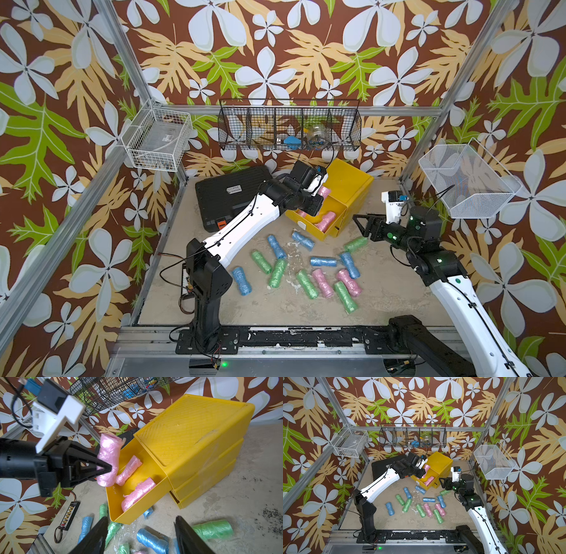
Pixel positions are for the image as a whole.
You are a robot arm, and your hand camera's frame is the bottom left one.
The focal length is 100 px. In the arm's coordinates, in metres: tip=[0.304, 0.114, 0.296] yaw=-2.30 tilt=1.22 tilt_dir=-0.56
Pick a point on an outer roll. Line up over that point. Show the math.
Outer roll: at (138, 493)
Spot straight below the gripper: (183, 547)
Error right in the picture ~ -0.056 m
Error up in the picture ~ 0.085 m
Picture right, in the arm's axes = (cos(yaw), sin(yaw)) = (cos(-2.30), sin(-2.30)) = (-0.666, -0.746)
Picture up, in the arm's axes = (-sin(yaw), cos(yaw)) = (0.746, -0.666)
Move = error right * picture right + error up * picture up = -0.056 * (-0.666, -0.746) + 0.085 * (0.746, -0.666) = (0.101, -0.015) m
Target = tip + move = (0.304, 0.114) + (0.101, -0.015) = (0.405, 0.099) m
Length of the move = sqrt(0.101**2 + (-0.015)**2) = 0.102 m
Lined up already (within 0.02 m)? 0.102 >= 0.02, so no
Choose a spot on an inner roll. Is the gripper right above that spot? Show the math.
Inner roll: at (128, 470)
Spot straight below the gripper: (183, 547)
Error right in the picture ~ -0.093 m
Error up in the picture ~ 0.166 m
Picture right, in the arm's axes = (cos(yaw), sin(yaw)) = (cos(-2.30), sin(-2.30)) = (-0.666, -0.746)
Picture up, in the arm's axes = (-sin(yaw), cos(yaw)) = (0.746, -0.666)
Move = error right * picture right + error up * picture up = -0.093 * (-0.666, -0.746) + 0.166 * (0.746, -0.666) = (0.186, -0.041) m
Target = tip + move = (0.304, 0.114) + (0.186, -0.041) = (0.490, 0.073) m
Length of the move = sqrt(0.186**2 + (-0.041)**2) = 0.190 m
Lined up (within 0.02 m)? 0.190 >= 0.02, so no
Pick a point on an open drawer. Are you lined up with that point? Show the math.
Open drawer: at (138, 512)
Spot straight below the gripper: (183, 547)
Error right in the picture ~ -0.060 m
Error up in the picture ~ 0.049 m
Picture right, in the arm's axes = (cos(yaw), sin(yaw)) = (cos(-2.30), sin(-2.30)) = (-0.666, -0.746)
Picture up, in the arm's axes = (-sin(yaw), cos(yaw)) = (0.746, -0.666)
Move = error right * picture right + error up * picture up = -0.060 * (-0.666, -0.746) + 0.049 * (0.746, -0.666) = (0.077, 0.012) m
Target = tip + move = (0.304, 0.114) + (0.077, 0.012) = (0.381, 0.126) m
Length of the move = sqrt(0.077**2 + 0.012**2) = 0.078 m
Lined up (within 0.02 m)? 0.078 >= 0.02, so no
